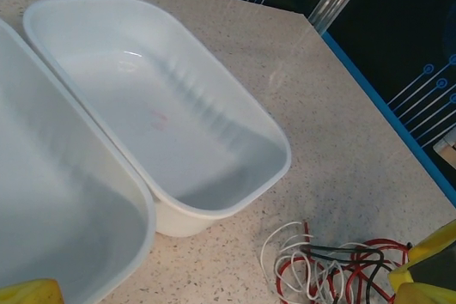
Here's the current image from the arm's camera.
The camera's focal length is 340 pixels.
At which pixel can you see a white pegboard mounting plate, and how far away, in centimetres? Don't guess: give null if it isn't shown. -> null
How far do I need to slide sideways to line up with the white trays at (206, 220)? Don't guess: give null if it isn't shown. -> left 1.5 cm
